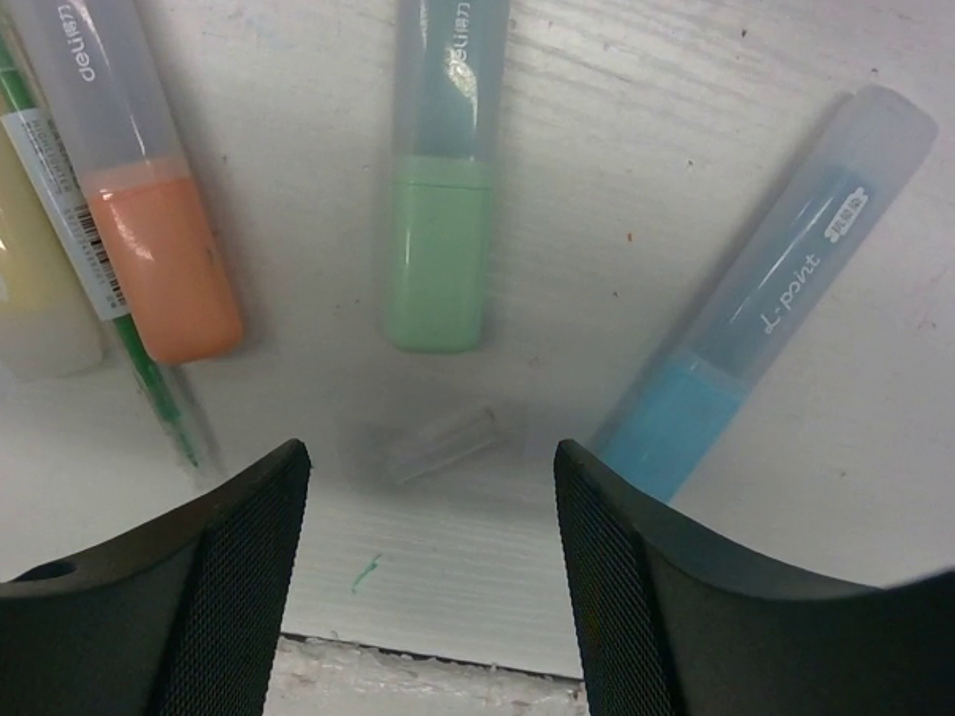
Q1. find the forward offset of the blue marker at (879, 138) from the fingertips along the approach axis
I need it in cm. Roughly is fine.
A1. Approx. 6 cm

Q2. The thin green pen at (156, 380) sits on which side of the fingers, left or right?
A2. Left

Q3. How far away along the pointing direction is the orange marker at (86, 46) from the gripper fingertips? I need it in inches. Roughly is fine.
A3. Approx. 2 in

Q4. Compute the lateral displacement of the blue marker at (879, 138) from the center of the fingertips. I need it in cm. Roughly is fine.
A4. Right 11 cm

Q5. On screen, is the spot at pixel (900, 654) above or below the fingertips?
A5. Below

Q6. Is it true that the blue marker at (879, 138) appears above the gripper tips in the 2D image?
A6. Yes

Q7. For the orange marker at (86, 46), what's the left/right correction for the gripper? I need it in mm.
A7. Left 67 mm

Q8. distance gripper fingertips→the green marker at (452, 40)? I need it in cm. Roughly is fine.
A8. Approx. 10 cm

